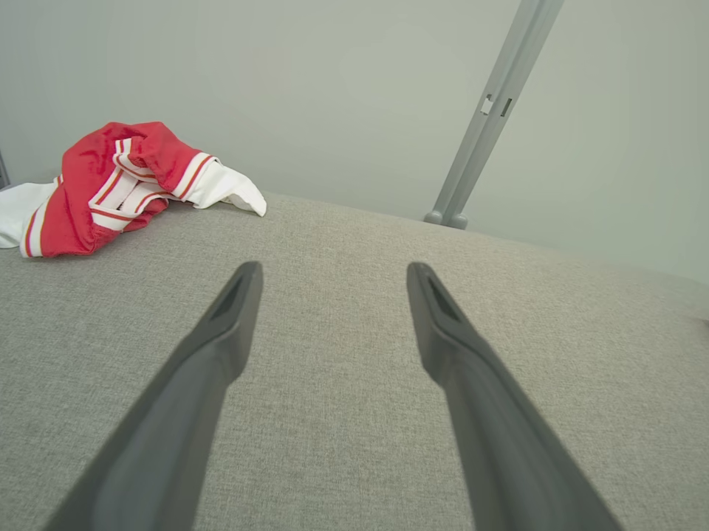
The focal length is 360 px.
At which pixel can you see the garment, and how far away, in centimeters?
(109, 188), 29.1 centimeters

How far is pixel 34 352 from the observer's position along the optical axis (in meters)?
0.205

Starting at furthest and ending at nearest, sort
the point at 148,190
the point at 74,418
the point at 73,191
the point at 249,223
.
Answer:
the point at 249,223 → the point at 148,190 → the point at 73,191 → the point at 74,418

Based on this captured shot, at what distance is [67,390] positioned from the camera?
19.6 centimetres

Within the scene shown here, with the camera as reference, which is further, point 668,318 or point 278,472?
point 668,318

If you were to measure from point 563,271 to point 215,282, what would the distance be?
0.432 metres

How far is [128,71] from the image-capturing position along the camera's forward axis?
56.8 cm

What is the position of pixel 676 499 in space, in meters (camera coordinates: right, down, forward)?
(0.224, 0.163, 0.256)

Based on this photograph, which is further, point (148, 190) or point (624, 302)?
point (624, 302)

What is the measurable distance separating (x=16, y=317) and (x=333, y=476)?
0.232 metres

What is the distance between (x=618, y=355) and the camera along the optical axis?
36.7 cm

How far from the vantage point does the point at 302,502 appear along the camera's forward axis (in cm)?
19.4

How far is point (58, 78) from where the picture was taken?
560 mm

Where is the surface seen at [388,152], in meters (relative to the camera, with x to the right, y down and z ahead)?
(0.067, -0.220, 0.697)

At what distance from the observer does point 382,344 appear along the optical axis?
286mm

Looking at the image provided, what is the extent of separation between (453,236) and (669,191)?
65.0 cm

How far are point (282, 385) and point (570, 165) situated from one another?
75.7 cm

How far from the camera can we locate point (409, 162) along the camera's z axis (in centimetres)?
71.4
